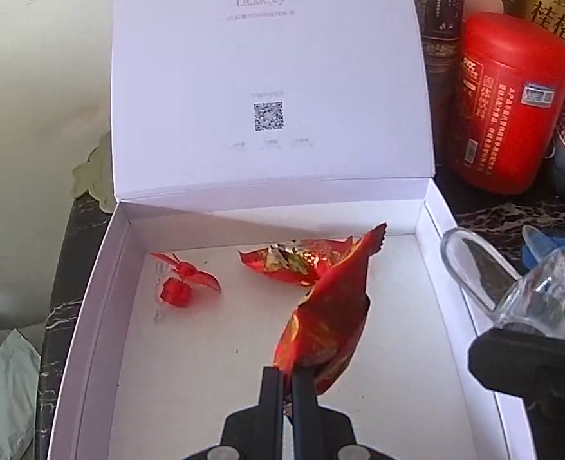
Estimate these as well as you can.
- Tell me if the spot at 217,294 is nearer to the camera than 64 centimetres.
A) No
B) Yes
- B) Yes
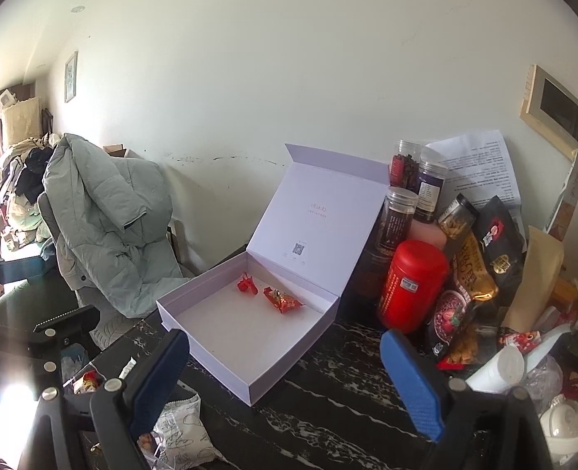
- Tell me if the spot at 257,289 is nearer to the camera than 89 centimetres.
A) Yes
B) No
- A) Yes
